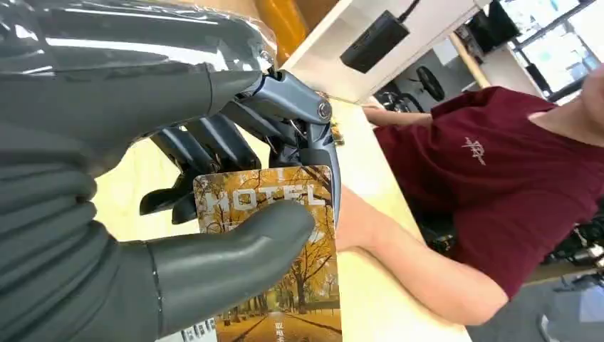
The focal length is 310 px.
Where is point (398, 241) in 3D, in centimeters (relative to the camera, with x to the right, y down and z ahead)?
(11.7, 8.9, 39.3)

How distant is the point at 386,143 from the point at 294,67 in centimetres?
38.2

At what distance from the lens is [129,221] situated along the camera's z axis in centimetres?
22.1

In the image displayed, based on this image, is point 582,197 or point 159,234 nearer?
point 159,234

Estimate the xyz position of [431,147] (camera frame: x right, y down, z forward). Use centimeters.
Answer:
(26.0, -5.4, 63.8)

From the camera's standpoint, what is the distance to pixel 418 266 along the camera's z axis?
0.403m

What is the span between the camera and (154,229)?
0.233 m

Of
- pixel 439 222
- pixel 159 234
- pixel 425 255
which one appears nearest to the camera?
pixel 159 234

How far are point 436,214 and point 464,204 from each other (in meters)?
0.075

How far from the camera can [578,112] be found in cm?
50.8

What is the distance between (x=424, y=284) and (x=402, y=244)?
0.225 ft

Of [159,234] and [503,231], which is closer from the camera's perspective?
[159,234]

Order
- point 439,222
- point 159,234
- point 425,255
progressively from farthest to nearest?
point 439,222, point 425,255, point 159,234

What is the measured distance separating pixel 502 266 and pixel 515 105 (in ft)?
1.195

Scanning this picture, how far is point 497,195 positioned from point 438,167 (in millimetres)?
117

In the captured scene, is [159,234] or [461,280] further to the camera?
[461,280]

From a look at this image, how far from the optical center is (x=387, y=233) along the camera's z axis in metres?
0.386

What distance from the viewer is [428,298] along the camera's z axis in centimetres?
42.1

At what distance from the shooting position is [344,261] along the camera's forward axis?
1.168 ft

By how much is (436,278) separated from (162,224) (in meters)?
0.353

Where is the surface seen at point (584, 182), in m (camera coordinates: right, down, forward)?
(0.438, 0.016, 0.476)

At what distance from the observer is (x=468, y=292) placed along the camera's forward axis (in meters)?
0.423

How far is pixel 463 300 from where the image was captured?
0.421 meters
